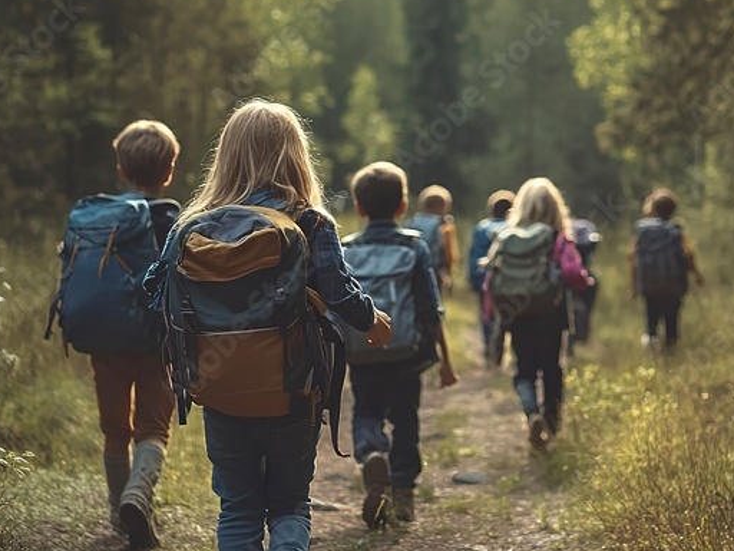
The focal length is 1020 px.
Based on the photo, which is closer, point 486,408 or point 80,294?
point 80,294

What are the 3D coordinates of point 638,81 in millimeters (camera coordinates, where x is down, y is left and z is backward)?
(-3114, -4353, -16175)

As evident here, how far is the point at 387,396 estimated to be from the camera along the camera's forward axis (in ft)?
21.1

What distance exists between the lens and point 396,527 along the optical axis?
6359 millimetres

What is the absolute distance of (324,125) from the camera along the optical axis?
4702 cm

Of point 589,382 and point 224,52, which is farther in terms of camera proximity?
point 224,52

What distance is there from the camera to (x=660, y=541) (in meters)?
4.98

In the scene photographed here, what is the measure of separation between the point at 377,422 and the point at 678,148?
2428 cm

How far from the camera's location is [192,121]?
59.0ft

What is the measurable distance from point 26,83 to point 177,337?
11.9 metres

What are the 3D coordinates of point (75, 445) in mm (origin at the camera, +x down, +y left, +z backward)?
(1142, 1965, -6921)

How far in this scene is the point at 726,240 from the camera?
17965 mm

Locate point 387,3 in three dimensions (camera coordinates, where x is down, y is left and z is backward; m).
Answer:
(-13.17, -1.01, -48.95)

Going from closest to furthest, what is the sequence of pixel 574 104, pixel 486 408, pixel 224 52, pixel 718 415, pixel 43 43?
pixel 718 415
pixel 486 408
pixel 43 43
pixel 224 52
pixel 574 104

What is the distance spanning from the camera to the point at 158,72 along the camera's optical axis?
16818mm

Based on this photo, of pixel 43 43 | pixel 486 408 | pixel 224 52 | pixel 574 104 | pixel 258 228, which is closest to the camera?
pixel 258 228

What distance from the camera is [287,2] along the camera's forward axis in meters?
31.2

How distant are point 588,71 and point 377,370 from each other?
2112 centimetres

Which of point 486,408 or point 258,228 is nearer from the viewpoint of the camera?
point 258,228

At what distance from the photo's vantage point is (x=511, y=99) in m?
38.8

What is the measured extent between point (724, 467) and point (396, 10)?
45.8 metres

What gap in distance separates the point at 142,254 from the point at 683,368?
555 cm

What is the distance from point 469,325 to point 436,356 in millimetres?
10460
